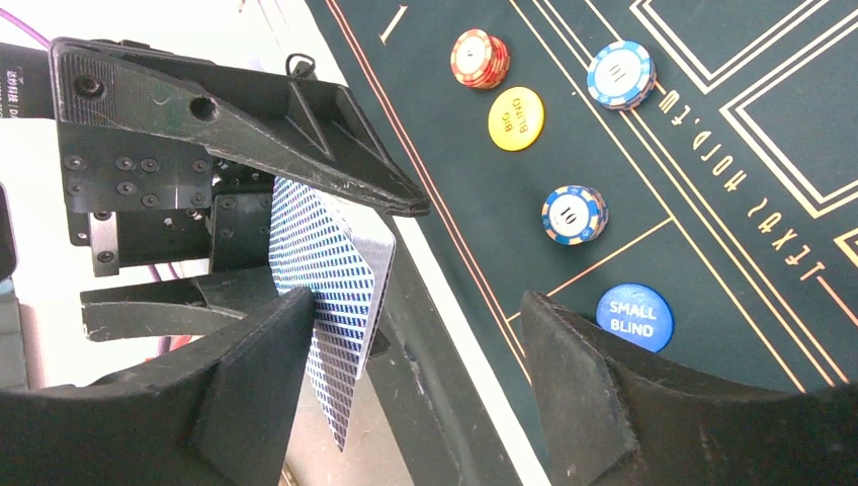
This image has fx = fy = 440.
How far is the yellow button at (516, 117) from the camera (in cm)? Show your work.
Physical size ~ 4.9 cm
Opposite edges: (516, 87), (516, 150)
Size in the image = 150 - 87 = 63 px
Depth = focal length * physical size / size in the image = 440 * 4.9 / 63 = 34.2 cm
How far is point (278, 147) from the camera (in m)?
0.15
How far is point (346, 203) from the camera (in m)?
0.15
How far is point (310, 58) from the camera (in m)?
0.52
